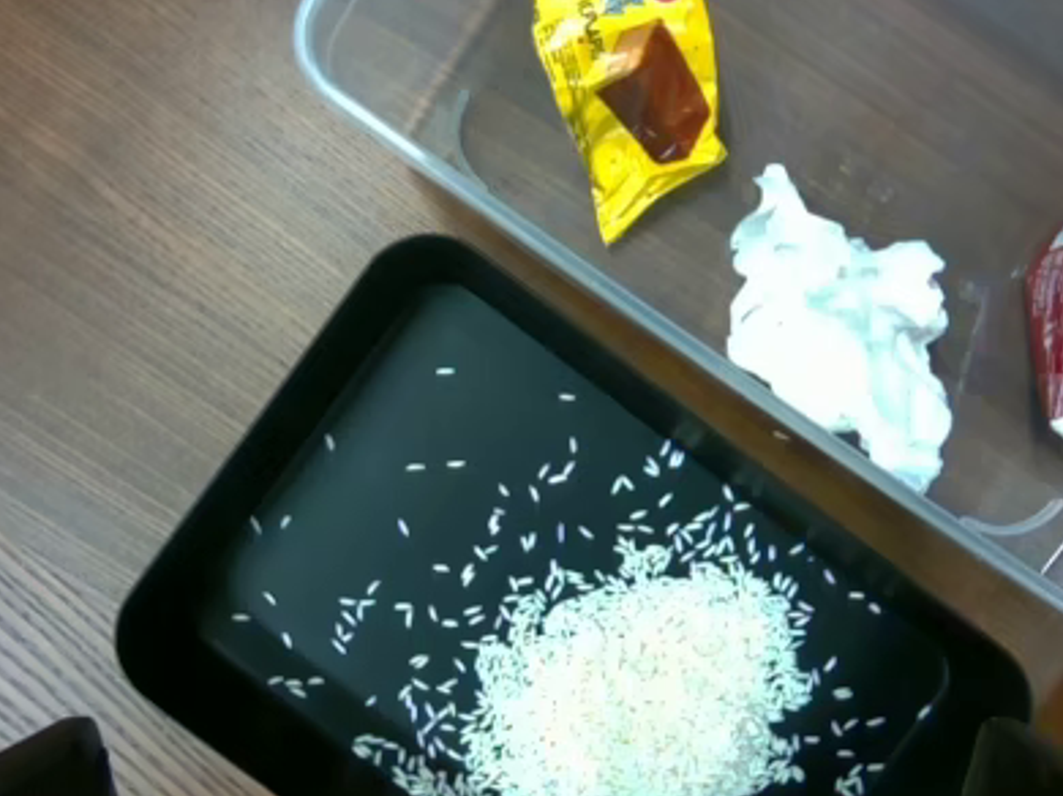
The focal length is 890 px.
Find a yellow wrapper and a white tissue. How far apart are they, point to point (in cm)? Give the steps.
Yellow wrapper: at (620, 14), depth ~ 27.2 cm
White tissue: at (838, 303), depth ~ 29.6 cm
Offset in the image plane ~ 11.3 cm
Depth offset = 29.6 - 27.2 = 2.4 cm
Distance = sqrt(offset in the image plane**2 + depth offset**2) = sqrt(11.3**2 + 2.4**2) = 11.6 cm
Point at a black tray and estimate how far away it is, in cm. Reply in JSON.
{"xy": [445, 377], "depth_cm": 33.0}
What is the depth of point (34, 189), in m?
0.333
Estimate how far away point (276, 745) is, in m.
0.332
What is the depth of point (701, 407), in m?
0.328
